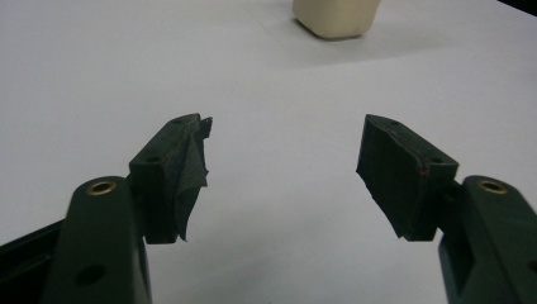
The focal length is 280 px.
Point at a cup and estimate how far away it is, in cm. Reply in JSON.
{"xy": [336, 15], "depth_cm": 29.3}
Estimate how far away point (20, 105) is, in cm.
18.6
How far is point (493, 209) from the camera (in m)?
0.064
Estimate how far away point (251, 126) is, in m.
0.201
